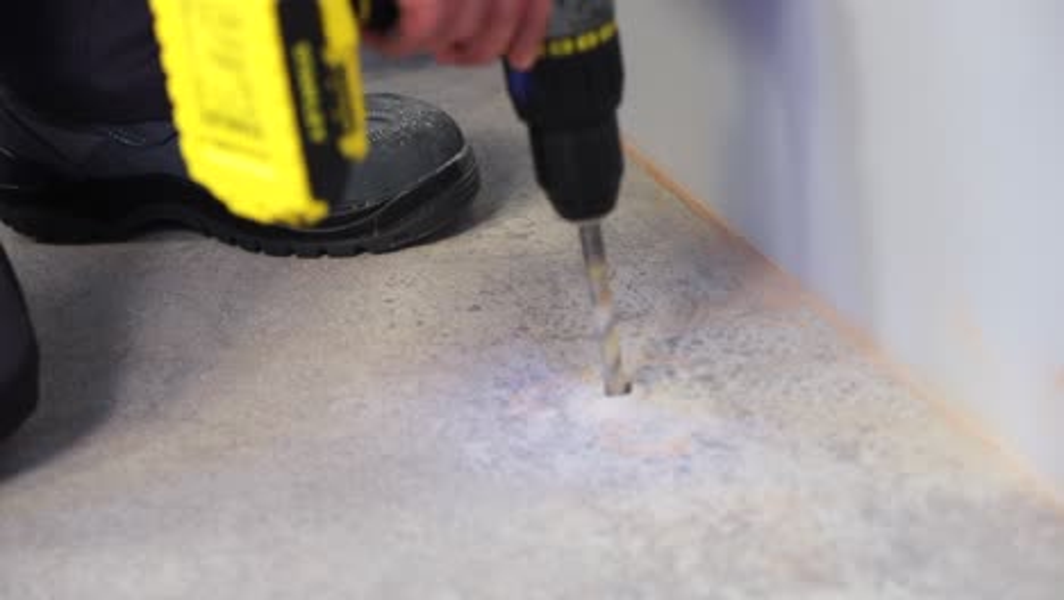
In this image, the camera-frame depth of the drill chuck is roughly 42.2 in.
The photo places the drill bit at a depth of 45.0 in.
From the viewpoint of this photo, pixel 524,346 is 48.0 in away.
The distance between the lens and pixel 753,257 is 50.7 in.
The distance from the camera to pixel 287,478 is 44.2 in.
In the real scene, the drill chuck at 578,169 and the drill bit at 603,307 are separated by 3.8 in, point to point.
